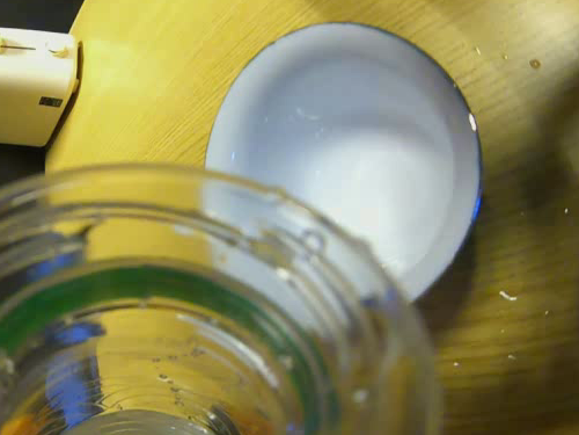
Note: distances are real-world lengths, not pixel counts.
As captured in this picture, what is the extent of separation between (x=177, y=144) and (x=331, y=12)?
0.172 meters

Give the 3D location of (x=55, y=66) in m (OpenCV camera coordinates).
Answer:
(-0.297, -0.249, 0.405)

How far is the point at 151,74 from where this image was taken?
0.317m

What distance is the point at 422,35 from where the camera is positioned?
0.488 feet

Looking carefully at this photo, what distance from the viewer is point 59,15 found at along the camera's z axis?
2.165 ft

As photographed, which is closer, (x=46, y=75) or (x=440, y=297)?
(x=440, y=297)

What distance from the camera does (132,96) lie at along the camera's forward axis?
33.8 cm

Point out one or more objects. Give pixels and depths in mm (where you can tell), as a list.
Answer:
- white teacup (346, 143)
- clear water bottle (138, 398)
- toaster (16, 85): 374 mm

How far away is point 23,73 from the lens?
37.3cm

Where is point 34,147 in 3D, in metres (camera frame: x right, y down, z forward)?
(-0.441, -0.154, 0.546)

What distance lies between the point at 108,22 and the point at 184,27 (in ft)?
0.717

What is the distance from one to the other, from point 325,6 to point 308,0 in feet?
0.058

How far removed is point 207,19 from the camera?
0.869 ft

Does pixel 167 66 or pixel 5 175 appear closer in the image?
pixel 167 66

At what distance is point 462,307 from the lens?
0.457 ft

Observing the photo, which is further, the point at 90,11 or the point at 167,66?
the point at 90,11

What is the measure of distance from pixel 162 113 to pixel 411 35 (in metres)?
0.227

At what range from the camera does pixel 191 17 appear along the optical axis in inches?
11.03
